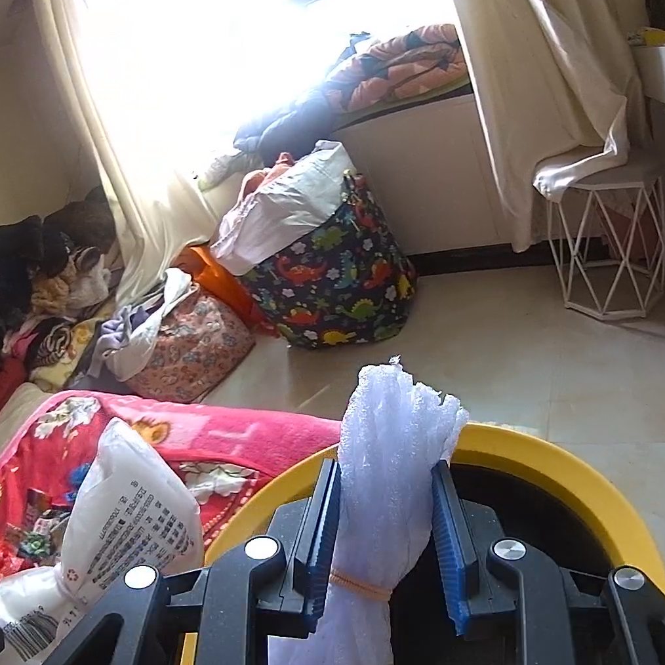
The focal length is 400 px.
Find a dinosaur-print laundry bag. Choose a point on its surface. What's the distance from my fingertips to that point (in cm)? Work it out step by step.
Where the fingertips would meet: at (388, 484), depth ≈ 12.9 cm
Dinosaur-print laundry bag: at (342, 281), depth ≈ 115.5 cm
Ahead = object depth − fingertip depth = 115.5 − 12.9 = 102.6 cm
Right of the fingertips ≈ -12.7 cm
Down from the fingertips ≈ -30.7 cm
Straight-line distance = √(ahead² + right² + down²) = √(102.6² + (-12.7)² + (-30.7)²) = 107.8 cm
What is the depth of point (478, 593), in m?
0.070
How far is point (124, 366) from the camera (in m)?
1.242
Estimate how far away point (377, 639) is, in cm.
10.1
